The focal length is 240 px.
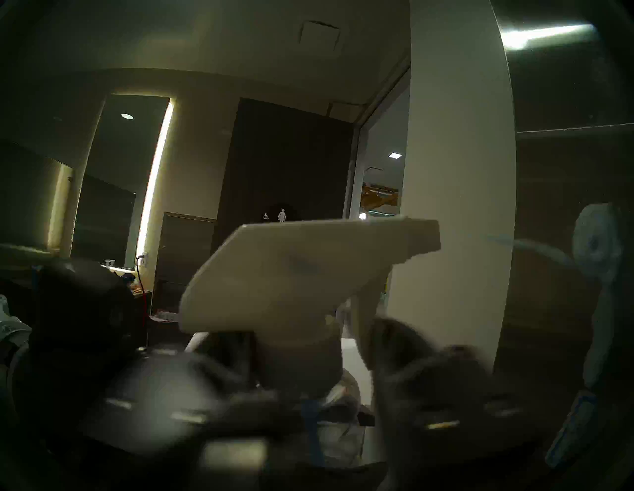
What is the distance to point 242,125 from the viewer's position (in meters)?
1.694

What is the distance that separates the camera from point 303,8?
1.189 meters

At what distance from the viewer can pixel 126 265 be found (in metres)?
1.842

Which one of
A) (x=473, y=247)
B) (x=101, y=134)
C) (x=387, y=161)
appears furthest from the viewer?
(x=387, y=161)

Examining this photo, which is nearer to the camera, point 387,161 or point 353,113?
point 353,113

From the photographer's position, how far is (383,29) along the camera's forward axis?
4.055 ft

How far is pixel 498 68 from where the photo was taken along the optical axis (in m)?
0.224

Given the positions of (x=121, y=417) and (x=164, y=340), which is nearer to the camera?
(x=121, y=417)

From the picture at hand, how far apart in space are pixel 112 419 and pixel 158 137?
7.682ft

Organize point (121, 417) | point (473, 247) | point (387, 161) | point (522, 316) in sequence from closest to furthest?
point (121, 417)
point (522, 316)
point (473, 247)
point (387, 161)

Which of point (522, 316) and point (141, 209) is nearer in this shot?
point (522, 316)

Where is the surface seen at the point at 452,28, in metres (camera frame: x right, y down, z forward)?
(0.246, -0.379, 0.336)

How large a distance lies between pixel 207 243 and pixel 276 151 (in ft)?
2.896

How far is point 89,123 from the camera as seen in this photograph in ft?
5.494

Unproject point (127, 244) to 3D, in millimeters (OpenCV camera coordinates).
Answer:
(-1544, 5, 1844)

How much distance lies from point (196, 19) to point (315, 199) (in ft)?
4.916

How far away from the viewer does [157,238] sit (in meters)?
1.783

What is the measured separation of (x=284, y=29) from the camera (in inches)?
53.61

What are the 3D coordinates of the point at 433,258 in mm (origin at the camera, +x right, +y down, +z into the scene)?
(183, 23, 356)

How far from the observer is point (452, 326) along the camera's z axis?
0.905ft

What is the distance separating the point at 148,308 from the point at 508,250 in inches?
85.99

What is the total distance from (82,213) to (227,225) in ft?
4.461

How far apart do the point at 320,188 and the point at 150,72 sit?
1.811 metres
